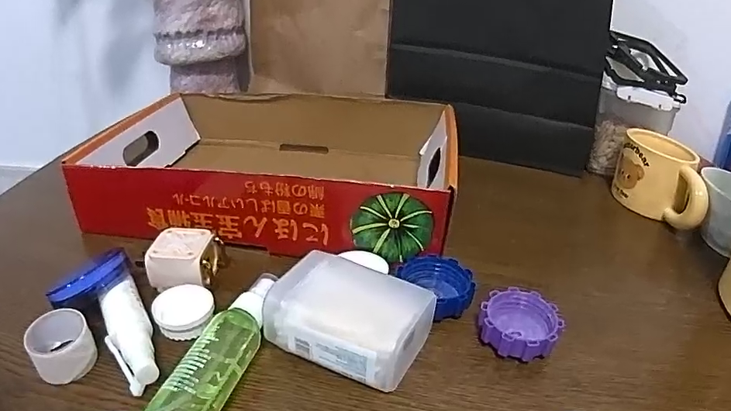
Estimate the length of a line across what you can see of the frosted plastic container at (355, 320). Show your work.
Actual size ≈ 6.2 cm
Edges: (326, 367), (366, 268)
Size in the image = √((366 - 326)² + (367 - 268)²) = 107 px
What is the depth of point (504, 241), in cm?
39.0
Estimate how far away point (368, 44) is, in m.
0.545
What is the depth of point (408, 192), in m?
0.310
